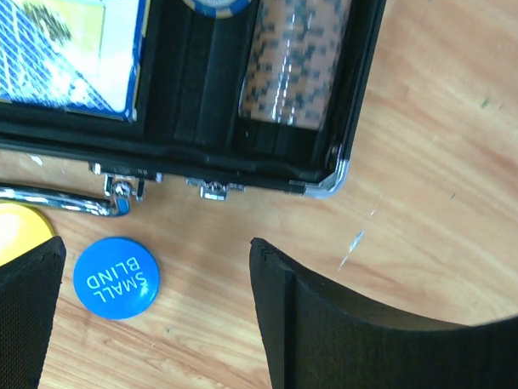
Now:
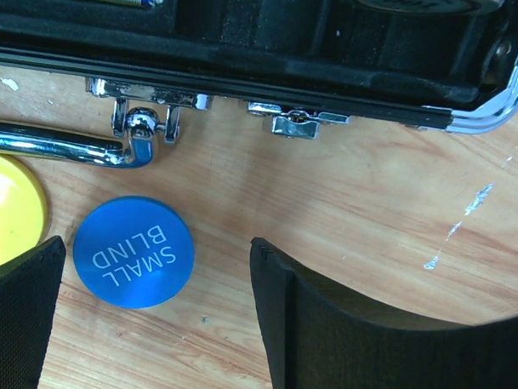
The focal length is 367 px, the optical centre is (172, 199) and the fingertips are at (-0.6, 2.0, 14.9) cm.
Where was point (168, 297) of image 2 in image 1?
[141, 311]
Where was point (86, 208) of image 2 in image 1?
[84, 244]
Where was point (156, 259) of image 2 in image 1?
[133, 281]
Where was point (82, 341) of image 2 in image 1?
[75, 347]
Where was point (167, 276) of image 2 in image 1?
[140, 295]
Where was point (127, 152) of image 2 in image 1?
[113, 207]
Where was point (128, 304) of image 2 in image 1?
[112, 316]
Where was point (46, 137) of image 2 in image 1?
[59, 196]
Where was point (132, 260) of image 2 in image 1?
[115, 282]
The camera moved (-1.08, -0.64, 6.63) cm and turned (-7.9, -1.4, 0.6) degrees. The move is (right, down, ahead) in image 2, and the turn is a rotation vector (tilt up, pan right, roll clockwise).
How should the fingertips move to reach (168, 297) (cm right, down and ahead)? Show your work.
Same point in image 1: (141, 311)
Lens distortion: small
With the camera's turn undone = (141, 311) rotated by (7.9, 1.4, -0.6) degrees = (152, 258)
Shift in y = 258 - 297 = -39 px
Pixels from centre = 258 - 199 = 59 px
Depth = (focal length × move down - pixels from centre × move ahead) / shift = (367 × (-0.64) - 59 × 6.63) / (-39) = (-234.88 - 391.17) / (-39) = -626.05 / (-39) = 16.1 cm
Right of the camera = (x - centre x) × depth / focal length = (168 - 172) × 16.1 / 367 = -0.2 cm
Down from the camera = (y - centre y) × depth / focal length = (297 - 199) × 16.1 / 367 = 4.3 cm
Offset = (right, down, depth) - fingertips = (-0.2, 4.3, 16.1) - (-0.6, 2.0, 14.9) = (0.4, 2.3, 1.2) cm
Is that point where the fingertips would close? no
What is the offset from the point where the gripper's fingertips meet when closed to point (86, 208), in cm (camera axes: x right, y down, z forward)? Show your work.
Same point in image 1: (84, 244)
Lens distortion: small
With the camera's turn undone = (84, 244) rotated by (7.9, 1.4, -0.6) degrees = (94, 194)
Shift in y = 194 - 208 = -14 px
Pixels from centre = 194 - 199 = -5 px
Depth = (focal length × move down - pixels from centre × move ahead) / shift = (367 × (-0.64) - (-5) × 6.63) / (-14) = (-234.88 - (-33.15)) / (-14) = -201.73 / (-14) = 14.4 cm
Right of the camera = (x - centre x) × depth / focal length = (86 - 172) × 14.4 / 367 = -3.4 cm
Down from the camera = (y - centre y) × depth / focal length = (208 - 199) × 14.4 / 367 = 0.4 cm
Offset = (right, down, depth) - fingertips = (-3.4, 0.4, 14.4) - (-0.6, 2.0, 14.9) = (-2.8, -1.6, -0.5) cm
Is that point where the fingertips would close? maybe
